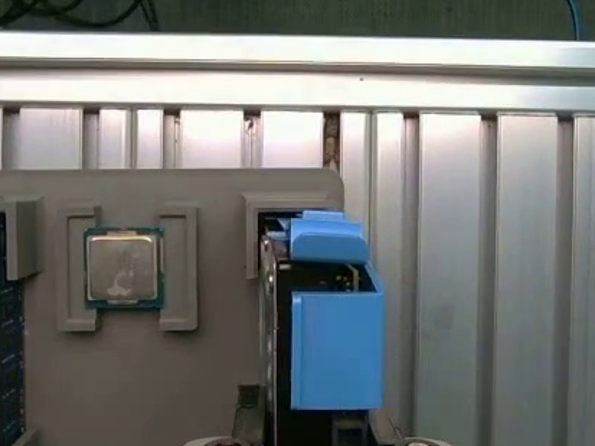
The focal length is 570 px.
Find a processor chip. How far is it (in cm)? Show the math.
Pixel: (124, 274)
Endpoints: (123, 230), (123, 308)
Apparent size = 308 - 230 = 78 px
Actual size ≈ 3.6 cm
Depth = focal length · actual size / apparent size = 570 · 3.6 / 78 = 26.3 cm
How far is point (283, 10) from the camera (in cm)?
111.2
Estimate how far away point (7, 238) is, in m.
0.251
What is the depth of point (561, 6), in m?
1.126
